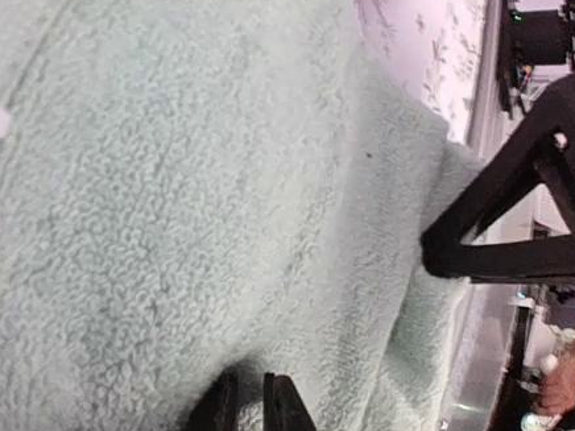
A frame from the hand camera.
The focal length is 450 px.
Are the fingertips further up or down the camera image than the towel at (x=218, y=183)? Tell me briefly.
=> In the camera image, the fingertips appear further down.
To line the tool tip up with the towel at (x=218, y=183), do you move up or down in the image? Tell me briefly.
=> Move up in the image.
